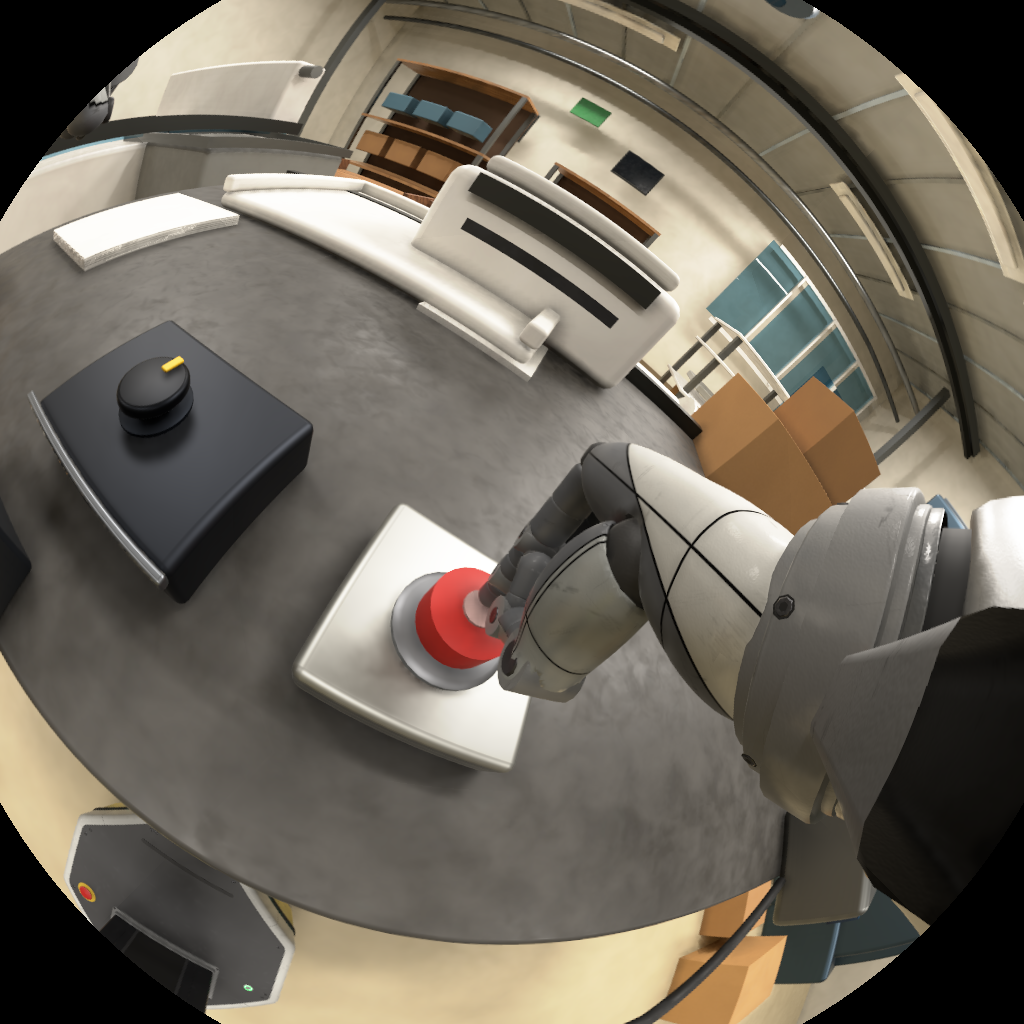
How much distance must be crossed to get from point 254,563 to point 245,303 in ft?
1.238

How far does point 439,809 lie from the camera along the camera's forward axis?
6.97 inches

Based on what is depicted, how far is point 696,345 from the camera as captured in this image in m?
3.202

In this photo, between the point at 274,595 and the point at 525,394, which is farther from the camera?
the point at 525,394

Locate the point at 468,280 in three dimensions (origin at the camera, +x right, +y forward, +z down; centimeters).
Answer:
(-9.3, 64.3, -49.4)

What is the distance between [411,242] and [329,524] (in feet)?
2.404

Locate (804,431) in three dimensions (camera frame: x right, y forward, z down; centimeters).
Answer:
(89.4, 80.7, -24.6)

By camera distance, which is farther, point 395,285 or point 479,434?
point 395,285

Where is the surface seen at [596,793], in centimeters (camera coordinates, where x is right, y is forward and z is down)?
(7.5, 23.8, 24.9)

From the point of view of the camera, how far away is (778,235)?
3.321m

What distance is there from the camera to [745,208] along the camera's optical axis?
10.668 ft

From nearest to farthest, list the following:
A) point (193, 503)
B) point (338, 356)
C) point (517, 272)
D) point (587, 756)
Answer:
point (193, 503) → point (587, 756) → point (338, 356) → point (517, 272)

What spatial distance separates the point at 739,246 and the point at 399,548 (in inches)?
263.55

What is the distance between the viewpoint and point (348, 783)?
0.159 metres

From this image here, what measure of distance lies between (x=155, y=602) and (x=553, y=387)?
0.655 m

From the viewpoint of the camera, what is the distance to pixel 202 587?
0.560 ft

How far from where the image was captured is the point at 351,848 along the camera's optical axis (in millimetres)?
131

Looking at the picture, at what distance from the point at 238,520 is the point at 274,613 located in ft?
0.219

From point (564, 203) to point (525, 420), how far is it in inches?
20.00

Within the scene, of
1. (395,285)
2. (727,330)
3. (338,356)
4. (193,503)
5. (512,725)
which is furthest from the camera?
(727,330)

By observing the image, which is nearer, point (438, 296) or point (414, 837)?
point (414, 837)

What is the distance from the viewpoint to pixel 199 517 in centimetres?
14.8

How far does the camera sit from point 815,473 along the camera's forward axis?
801mm
